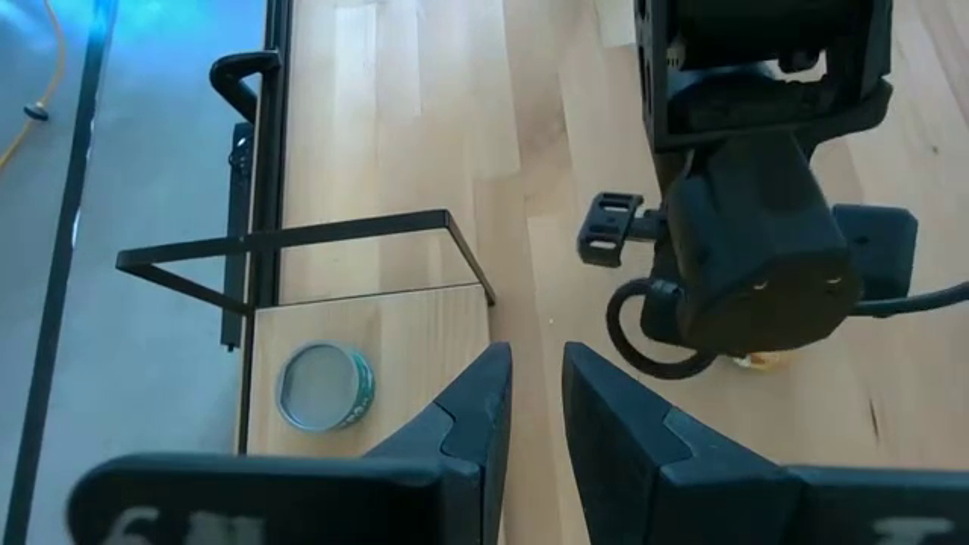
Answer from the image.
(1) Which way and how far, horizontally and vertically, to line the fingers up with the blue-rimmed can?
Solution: left 5.2in, down 5.6in
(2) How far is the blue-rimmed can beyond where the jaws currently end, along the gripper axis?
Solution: roughly 8.5in
